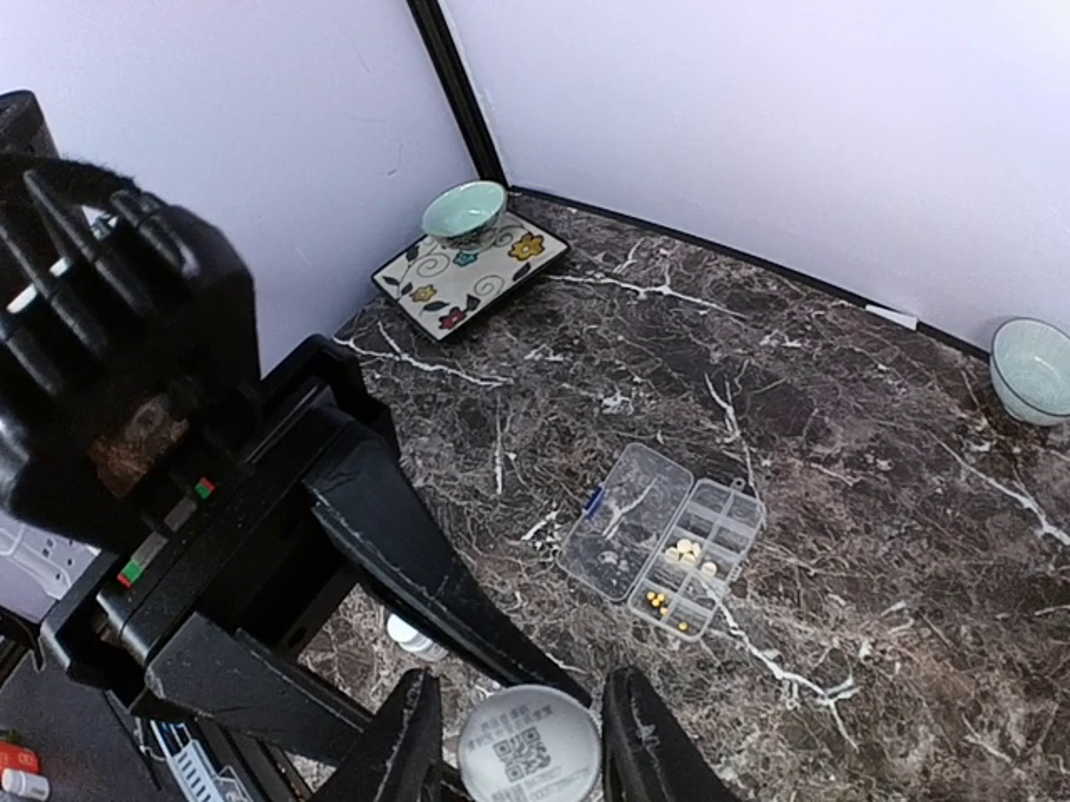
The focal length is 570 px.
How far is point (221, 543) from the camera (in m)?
0.103
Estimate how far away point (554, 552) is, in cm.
48.0
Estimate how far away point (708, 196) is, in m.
0.627
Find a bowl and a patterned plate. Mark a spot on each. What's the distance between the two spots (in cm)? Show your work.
Bowl: at (462, 218), depth ≈ 74.1 cm
Patterned plate: at (440, 284), depth ≈ 73.3 cm
Offset across the image ≈ 9.8 cm
Depth offset = 74.1 - 73.3 = 0.8 cm
Straight-line distance = √(offset across the image² + depth offset²) = √(9.8² + 0.8²) = 9.8 cm
